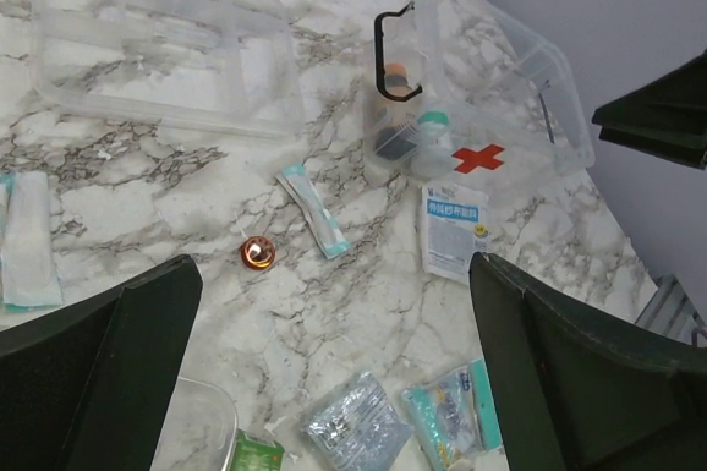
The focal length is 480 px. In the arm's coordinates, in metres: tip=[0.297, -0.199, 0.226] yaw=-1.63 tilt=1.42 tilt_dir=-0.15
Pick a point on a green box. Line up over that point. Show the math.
Green box: at (255, 465)
Spot straight below the gripper: (167, 375)
Offset right in the image ≈ 0.057 m
Offset up in the image ≈ -0.051 m
Image right, in the arm's axes = (cos(yaw), sin(yaw)) = (cos(-1.63), sin(-1.63)) = (-0.059, -0.998)
Image up, in the arm's axes = (-sin(yaw), cos(yaw)) = (0.998, -0.059)
Move = offset right · image right + offset up · image up = 0.057 · (-0.059, -0.998) + (-0.051) · (0.998, -0.059) = (-0.054, -0.054) m
Goal = tip + move = (0.297, -0.199) + (-0.054, -0.054) = (0.243, -0.253) m
Distance to move = √((-0.054)² + (-0.054)²) = 0.076 m
Lined up before the move (within 0.02 m)? 0.076 ≥ 0.02, so no
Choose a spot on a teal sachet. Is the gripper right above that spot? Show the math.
Teal sachet: at (313, 212)
Spot straight below the gripper: (167, 375)
Offset right in the image ≈ 0.093 m
Offset up in the image ≈ 0.140 m
Image right, in the arm's axes = (cos(yaw), sin(yaw)) = (cos(-1.63), sin(-1.63)) = (-0.059, -0.998)
Image up, in the arm's axes = (-sin(yaw), cos(yaw)) = (0.998, -0.059)
Move = offset right · image right + offset up · image up = 0.093 · (-0.059, -0.998) + 0.140 · (0.998, -0.059) = (0.134, -0.101) m
Goal = tip + move = (0.297, -0.199) + (0.134, -0.101) = (0.431, -0.300) m
Distance to move = √(0.134² + (-0.101)²) = 0.168 m
Lined up (within 0.02 m)? 0.168 ≥ 0.02, so no
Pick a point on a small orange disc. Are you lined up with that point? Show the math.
Small orange disc: at (257, 255)
Spot straight below the gripper: (167, 375)
Offset right in the image ≈ 0.049 m
Offset up in the image ≈ 0.091 m
Image right, in the arm's axes = (cos(yaw), sin(yaw)) = (cos(-1.63), sin(-1.63)) = (-0.059, -0.998)
Image up, in the arm's axes = (-sin(yaw), cos(yaw)) = (0.998, -0.059)
Move = offset right · image right + offset up · image up = 0.049 · (-0.059, -0.998) + 0.091 · (0.998, -0.059) = (0.088, -0.054) m
Goal = tip + move = (0.297, -0.199) + (0.088, -0.054) = (0.385, -0.253) m
Distance to move = √(0.088² + (-0.054)²) = 0.103 m
Lined up (within 0.02 m)? 0.103 ≥ 0.02, so no
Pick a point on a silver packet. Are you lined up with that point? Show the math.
Silver packet: at (354, 431)
Spot straight below the gripper: (167, 375)
Offset right in the image ≈ 0.133 m
Offset up in the image ≈ -0.028 m
Image right, in the arm's axes = (cos(yaw), sin(yaw)) = (cos(-1.63), sin(-1.63)) = (-0.059, -0.998)
Image up, in the arm's axes = (-sin(yaw), cos(yaw)) = (0.998, -0.059)
Move = offset right · image right + offset up · image up = 0.133 · (-0.059, -0.998) + (-0.028) · (0.998, -0.059) = (-0.036, -0.131) m
Goal = tip + move = (0.297, -0.199) + (-0.036, -0.131) = (0.261, -0.330) m
Distance to move = √((-0.036)² + (-0.131)²) = 0.136 m
Lined up (within 0.02 m)? 0.136 ≥ 0.02, so no
